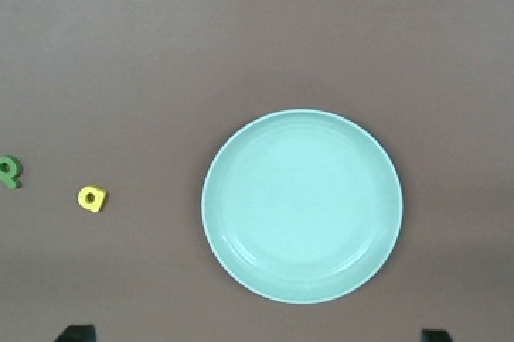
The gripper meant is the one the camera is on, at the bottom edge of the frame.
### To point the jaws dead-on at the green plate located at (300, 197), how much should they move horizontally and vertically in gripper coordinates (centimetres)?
It's 1.6 centimetres right and 4.3 centimetres down.

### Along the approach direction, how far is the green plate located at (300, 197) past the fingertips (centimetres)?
39.5 centimetres.

